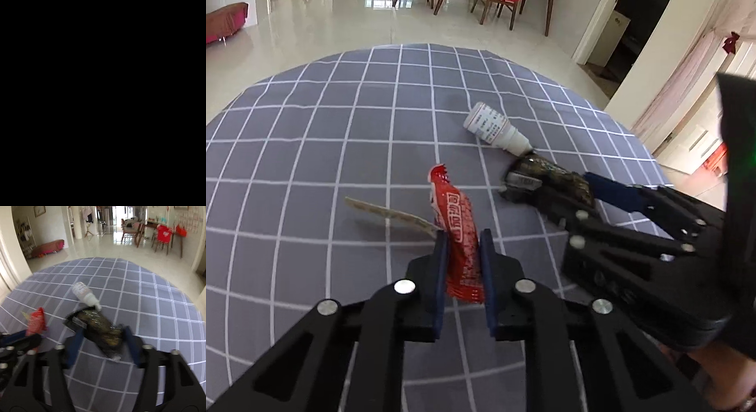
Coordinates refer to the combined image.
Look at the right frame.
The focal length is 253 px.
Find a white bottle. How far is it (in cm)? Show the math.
Pixel: (492, 128)
Endpoints: (490, 146), (508, 119)
Span in the image = sqrt((508 - 490)^2 + (146 - 119)^2) = 32 px
True span ≈ 2.3 cm
Depth = focal length * true span / span in the image = 253 * 2.3 / 32 = 18.2 cm
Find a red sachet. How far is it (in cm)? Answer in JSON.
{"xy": [460, 229], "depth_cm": 11.3}
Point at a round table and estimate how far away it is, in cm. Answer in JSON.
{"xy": [296, 155], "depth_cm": 14.5}
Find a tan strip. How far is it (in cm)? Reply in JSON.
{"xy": [394, 216], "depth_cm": 13.4}
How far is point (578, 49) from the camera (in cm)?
226.2
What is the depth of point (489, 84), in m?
0.243
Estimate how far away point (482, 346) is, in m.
0.103
